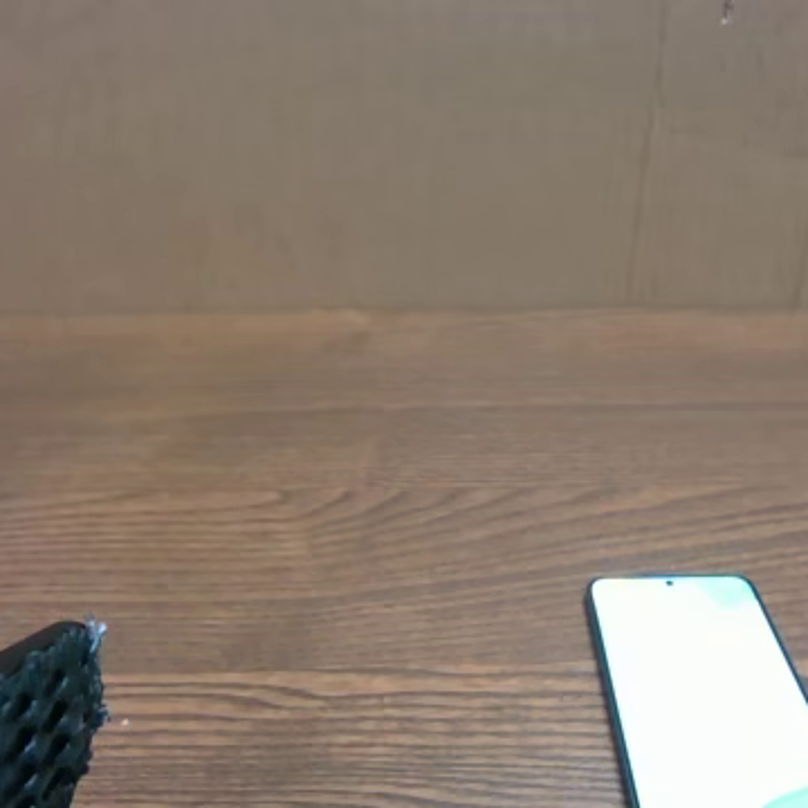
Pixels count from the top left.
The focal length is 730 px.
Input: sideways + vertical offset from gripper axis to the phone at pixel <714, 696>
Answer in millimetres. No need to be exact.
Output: right by 98 and down by 149
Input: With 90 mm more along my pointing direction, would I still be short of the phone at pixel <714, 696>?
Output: yes
